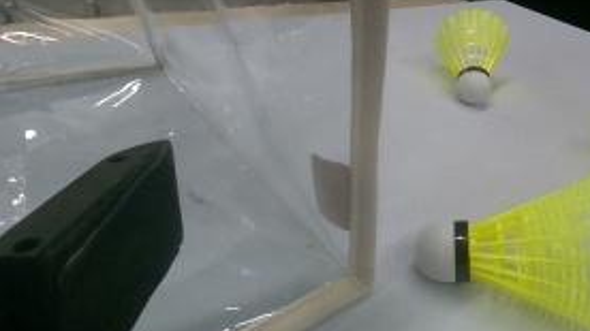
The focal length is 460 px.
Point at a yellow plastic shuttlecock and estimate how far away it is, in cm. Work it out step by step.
Location: (473, 35)
Edge pixels: (436, 40), (494, 63)
Size in pixels = sqrt((494 - 436)^2 + (63 - 40)^2) = 62 px
Physical size: about 5.4 cm
Distance from the camera = focal length * physical size / size in pixels = 460 * 5.4 / 62 = 40.1 cm
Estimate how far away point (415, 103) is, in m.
0.357
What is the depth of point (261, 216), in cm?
22.3
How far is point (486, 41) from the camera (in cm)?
38.7
